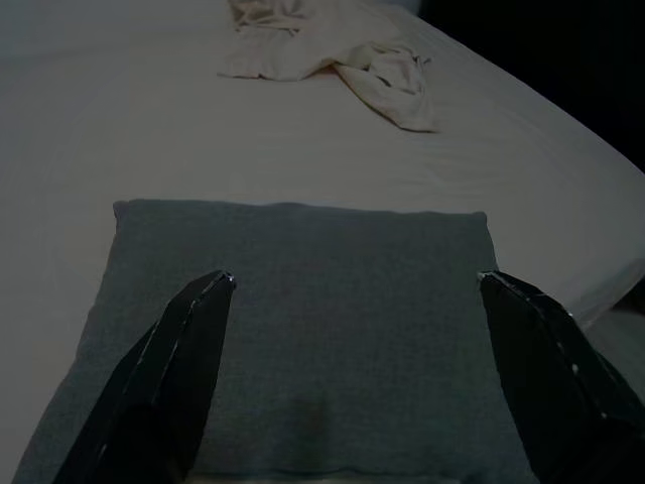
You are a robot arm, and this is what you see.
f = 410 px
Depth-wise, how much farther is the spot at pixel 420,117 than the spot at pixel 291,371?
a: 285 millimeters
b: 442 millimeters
b: 442 millimeters
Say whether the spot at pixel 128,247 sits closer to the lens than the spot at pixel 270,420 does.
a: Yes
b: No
b: No
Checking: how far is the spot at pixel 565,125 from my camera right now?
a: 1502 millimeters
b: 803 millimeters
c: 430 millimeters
b: 803 millimeters
